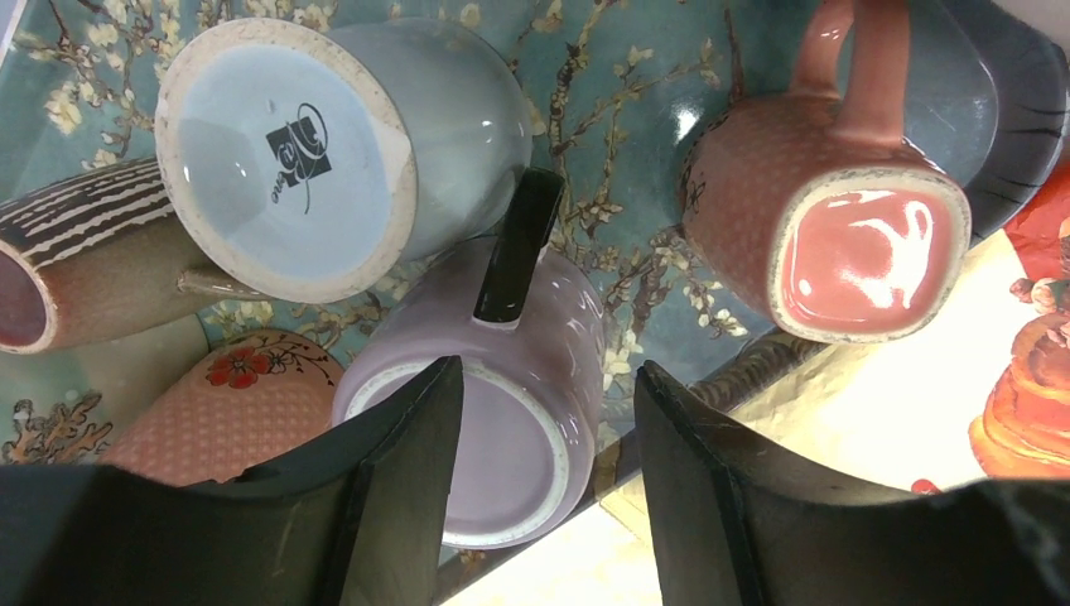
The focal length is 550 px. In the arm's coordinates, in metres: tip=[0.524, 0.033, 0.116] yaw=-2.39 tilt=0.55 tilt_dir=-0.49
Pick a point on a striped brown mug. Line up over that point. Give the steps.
Striped brown mug: pixel (81, 270)
Spot straight below the gripper: (544, 370)
Gap right in the image ≈ -0.150 m
Gap up in the image ≈ 0.020 m
Image right, in the arm's axes = (cos(yaw), sin(yaw)) = (cos(-2.39), sin(-2.39)) = (-0.731, -0.683)
Image up, in the arm's axes = (-sin(yaw), cos(yaw)) = (0.683, -0.731)
Move = gap right × image right + gap up × image up = -0.150 × (-0.731, -0.683) + 0.020 × (0.683, -0.731) = (0.123, 0.088) m
Target = tip + move = (0.524, 0.033) + (0.123, 0.088) = (0.647, 0.121) m
Distance to move = √(0.123² + 0.088²) = 0.151 m
Lined up to begin with (within 0.02 m)? 0.151 ≥ 0.02, so no
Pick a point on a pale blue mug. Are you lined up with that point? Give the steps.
Pale blue mug: pixel (290, 157)
Spot straight below the gripper: (544, 370)
Gap right in the image ≈ -0.063 m
Gap up in the image ≈ 0.057 m
Image right, in the arm's axes = (cos(yaw), sin(yaw)) = (cos(-2.39), sin(-2.39)) = (-0.731, -0.683)
Image up, in the arm's axes = (-sin(yaw), cos(yaw)) = (0.683, -0.731)
Move = gap right × image right + gap up × image up = -0.063 × (-0.731, -0.683) + 0.057 × (0.683, -0.731) = (0.085, 0.001) m
Target = tip + move = (0.524, 0.033) + (0.085, 0.001) = (0.609, 0.034) m
Distance to move = √(0.085² + 0.001²) = 0.085 m
Lined up (within 0.02 m)? 0.085 ≥ 0.02, so no
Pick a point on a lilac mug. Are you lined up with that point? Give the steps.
Lilac mug: pixel (520, 442)
Spot straight below the gripper: (544, 370)
Gap right in the image ≈ -0.007 m
Gap up in the image ≈ -0.022 m
Image right, in the arm's axes = (cos(yaw), sin(yaw)) = (cos(-2.39), sin(-2.39)) = (-0.731, -0.683)
Image up, in the arm's axes = (-sin(yaw), cos(yaw)) = (0.683, -0.731)
Move = gap right × image right + gap up × image up = -0.007 × (-0.731, -0.683) + (-0.022) × (0.683, -0.731) = (-0.010, 0.021) m
Target = tip + move = (0.524, 0.033) + (-0.010, 0.021) = (0.514, 0.054) m
Distance to move = √((-0.010)² + 0.021²) = 0.023 m
Lined up (within 0.02 m)? 0.023 ≥ 0.02, so no
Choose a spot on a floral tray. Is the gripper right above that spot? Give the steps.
Floral tray: pixel (618, 114)
Spot straight below the gripper: (544, 370)
Gap right in the image ≈ 0.011 m
Gap up in the image ≈ 0.066 m
Image right, in the arm's axes = (cos(yaw), sin(yaw)) = (cos(-2.39), sin(-2.39)) = (-0.731, -0.683)
Image up, in the arm's axes = (-sin(yaw), cos(yaw)) = (0.683, -0.731)
Move = gap right × image right + gap up × image up = 0.011 × (-0.731, -0.683) + 0.066 × (0.683, -0.731) = (0.037, -0.056) m
Target = tip + move = (0.524, 0.033) + (0.037, -0.056) = (0.561, -0.023) m
Distance to move = √(0.037² + (-0.056)²) = 0.067 m
Lined up (within 0.02 m)? 0.067 ≥ 0.02, so no
